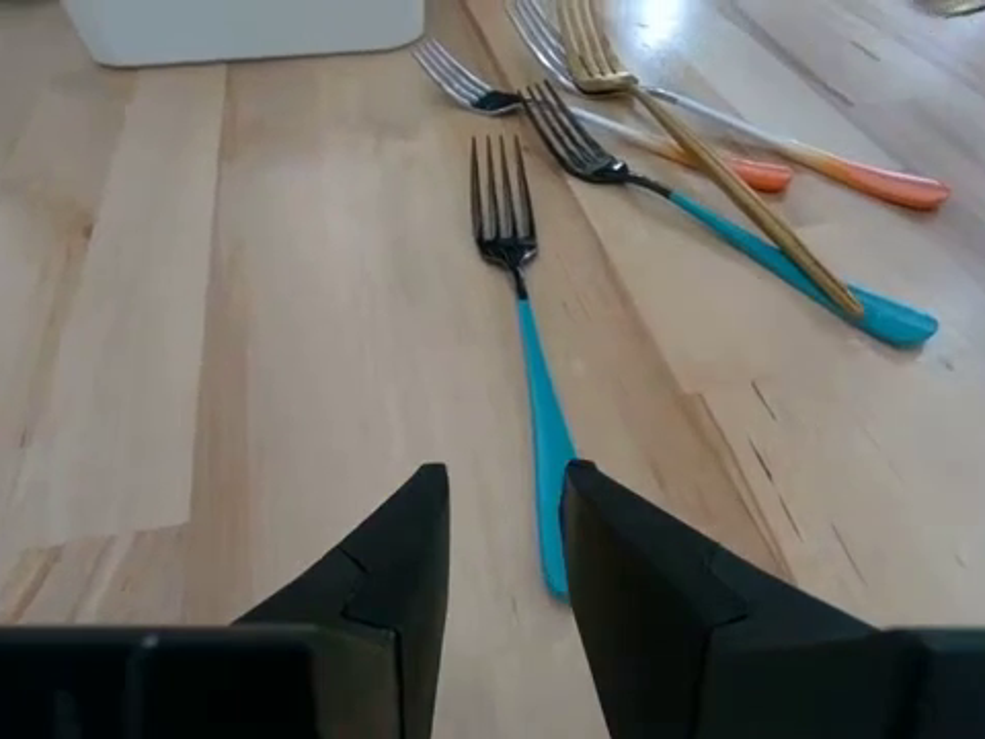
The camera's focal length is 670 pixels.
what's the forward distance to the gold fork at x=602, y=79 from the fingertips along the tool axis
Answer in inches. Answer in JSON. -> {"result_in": 9.7}
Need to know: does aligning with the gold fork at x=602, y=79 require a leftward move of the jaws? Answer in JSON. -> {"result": false}
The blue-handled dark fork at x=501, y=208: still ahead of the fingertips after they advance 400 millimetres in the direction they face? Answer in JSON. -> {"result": false}
